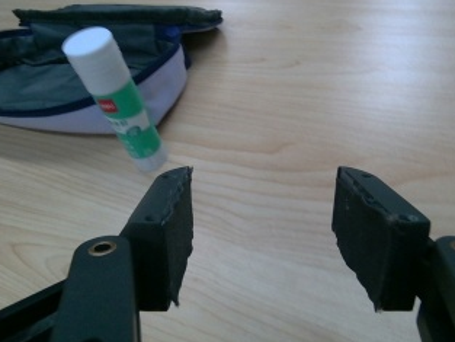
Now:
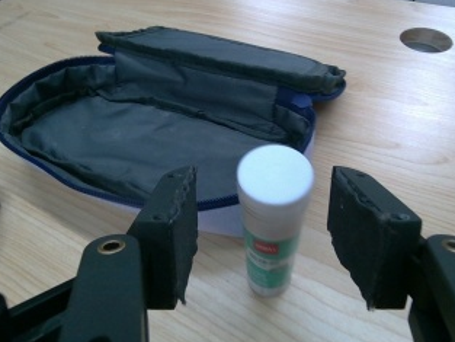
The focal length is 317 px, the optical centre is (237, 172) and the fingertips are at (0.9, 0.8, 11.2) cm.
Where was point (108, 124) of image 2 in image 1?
[31, 81]
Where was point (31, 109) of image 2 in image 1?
out of view
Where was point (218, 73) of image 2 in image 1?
[109, 23]
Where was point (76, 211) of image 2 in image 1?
[9, 146]
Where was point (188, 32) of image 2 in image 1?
[97, 5]
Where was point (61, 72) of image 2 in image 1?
out of view
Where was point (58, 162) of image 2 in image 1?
out of view
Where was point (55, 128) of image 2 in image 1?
out of view
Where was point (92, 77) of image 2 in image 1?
[15, 48]
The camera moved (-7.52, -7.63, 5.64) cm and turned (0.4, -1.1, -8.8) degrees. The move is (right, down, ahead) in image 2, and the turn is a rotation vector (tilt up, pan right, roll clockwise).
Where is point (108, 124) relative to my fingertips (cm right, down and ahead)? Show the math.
Match in image 1: (31, 81)
Lens distortion: small
Without the rotation = (31, 81) rotated by (-0.4, 1.1, 8.8) degrees = (56, 55)
Parallax in y = 55 - 124 = -69 px
Pixels from centre = 55 - 172 = -117 px
Depth = (focal length · move down - pixels from centre · move ahead) / parallax = (317 · (-7.63) - (-117) · 5.64) / (-69) = (-2418.71 - (-659.88)) / (-69) = -1758.83 / (-69) = 25.5 cm
Right of the camera = (x - centre x) · depth / focal length = (108 - 237) · 25.5 / 317 = -10.4 cm
Down from the camera = (y - centre y) · depth / focal length = (124 - 172) · 25.5 / 317 = -3.9 cm
Offset = (right, down, depth) - fingertips = (-10.4, -3.9, 25.5) - (0.9, 0.8, 11.2) = (-11.3, -4.7, 14.3) cm
Between the fingers? no
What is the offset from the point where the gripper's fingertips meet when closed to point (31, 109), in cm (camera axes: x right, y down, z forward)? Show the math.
Match in image 1: out of view, so can't triangulate
Depth ≈ 24.1 cm
Right of the camera = (x - centre x) · depth / focal length = (31 - 237) · 24.1 / 317 = -15.7 cm
Down from the camera = (y - centre y) · depth / focal length = (109 - 172) · 24.1 / 317 = -4.8 cm
Offset = (right, down, depth) - fingertips = (-15.7, -4.8, 24.1) - (0.9, 0.8, 11.2) = (-16.6, -5.6, 12.9) cm
Between the fingers? no
